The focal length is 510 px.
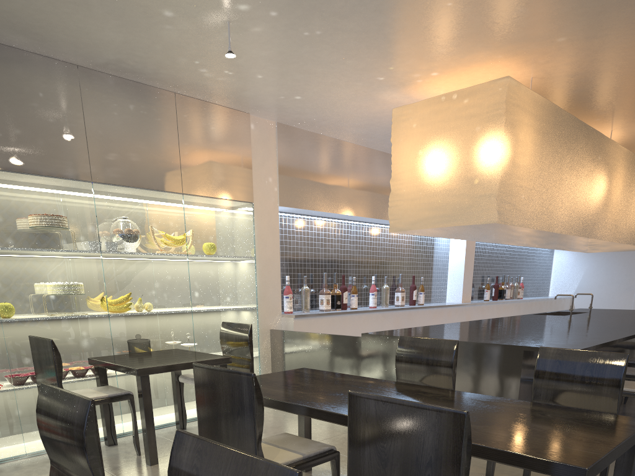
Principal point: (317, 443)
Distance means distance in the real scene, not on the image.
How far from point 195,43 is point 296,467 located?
1319 millimetres

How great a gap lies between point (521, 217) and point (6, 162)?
1681 mm

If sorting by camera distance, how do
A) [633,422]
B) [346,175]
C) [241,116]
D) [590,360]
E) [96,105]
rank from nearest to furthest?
[633,422], [590,360], [96,105], [241,116], [346,175]

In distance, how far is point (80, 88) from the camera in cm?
163

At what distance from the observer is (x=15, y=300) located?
1.62m

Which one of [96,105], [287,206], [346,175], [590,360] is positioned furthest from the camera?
[346,175]

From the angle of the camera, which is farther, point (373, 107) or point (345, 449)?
point (373, 107)

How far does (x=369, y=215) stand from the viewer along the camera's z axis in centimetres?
273

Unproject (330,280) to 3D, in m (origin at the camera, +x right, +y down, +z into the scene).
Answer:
(0.07, -0.89, 2.80)

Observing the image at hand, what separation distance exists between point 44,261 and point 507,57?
160cm

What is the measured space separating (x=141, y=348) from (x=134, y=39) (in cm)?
94

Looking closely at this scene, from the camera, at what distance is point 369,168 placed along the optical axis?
105 inches

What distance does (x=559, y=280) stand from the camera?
4.91 m

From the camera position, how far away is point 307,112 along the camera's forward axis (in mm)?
2077

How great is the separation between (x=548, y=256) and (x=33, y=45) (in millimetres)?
4520

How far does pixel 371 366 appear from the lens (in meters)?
2.03

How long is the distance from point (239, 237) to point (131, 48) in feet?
2.49

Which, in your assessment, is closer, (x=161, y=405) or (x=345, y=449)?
(x=345, y=449)

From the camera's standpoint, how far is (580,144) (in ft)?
6.68

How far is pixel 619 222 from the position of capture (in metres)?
2.58

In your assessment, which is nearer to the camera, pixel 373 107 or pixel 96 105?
pixel 96 105

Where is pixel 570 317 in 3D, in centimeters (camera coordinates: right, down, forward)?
(140, -69, 281)

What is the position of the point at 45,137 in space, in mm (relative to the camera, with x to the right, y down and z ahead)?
(-847, -953, 1589)
